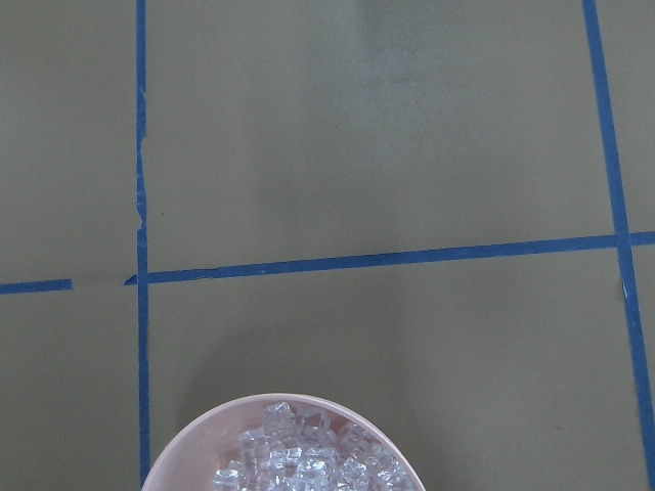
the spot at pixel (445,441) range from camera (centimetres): 37.6
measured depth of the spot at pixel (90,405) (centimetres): 43.0
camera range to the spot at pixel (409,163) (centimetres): 40.4
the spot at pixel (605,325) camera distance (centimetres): 36.5
